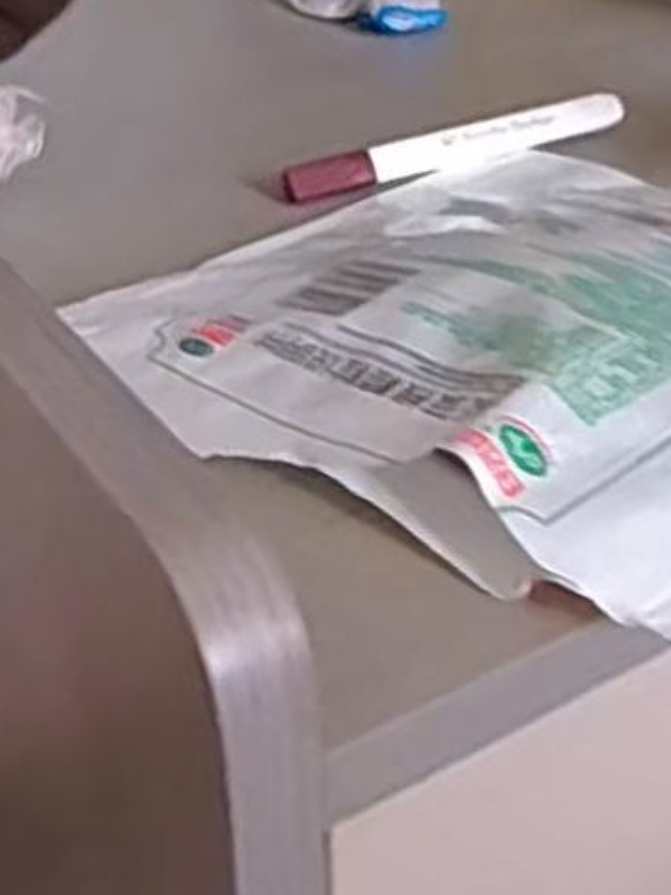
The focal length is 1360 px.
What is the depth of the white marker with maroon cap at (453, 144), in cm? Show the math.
Edges: (279, 193), (624, 106)
Physical size ≈ 11.8 cm
Apparent size = √((624 - 279)² + (193 - 106)²) = 356 px
Depth = focal length · physical size / apparent size = 1360 · 11.8 / 356 = 45.1 cm
